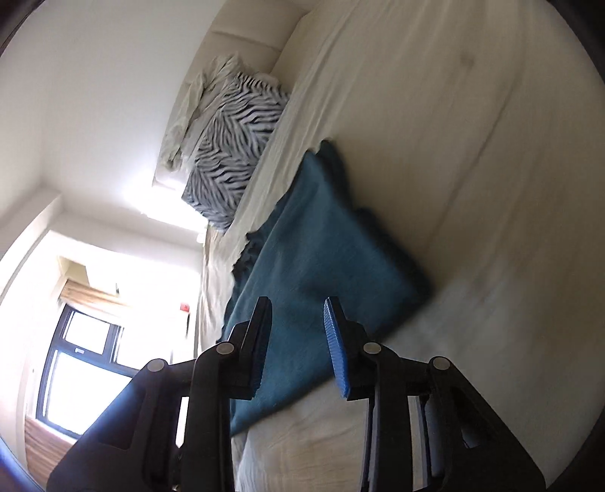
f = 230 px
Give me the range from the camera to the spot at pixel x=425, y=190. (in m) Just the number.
0.123
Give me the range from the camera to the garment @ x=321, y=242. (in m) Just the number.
0.206
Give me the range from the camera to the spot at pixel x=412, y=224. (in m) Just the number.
0.129
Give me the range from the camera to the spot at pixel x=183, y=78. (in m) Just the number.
1.398
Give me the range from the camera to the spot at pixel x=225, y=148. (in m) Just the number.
0.780
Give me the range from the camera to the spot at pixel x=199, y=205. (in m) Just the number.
0.922
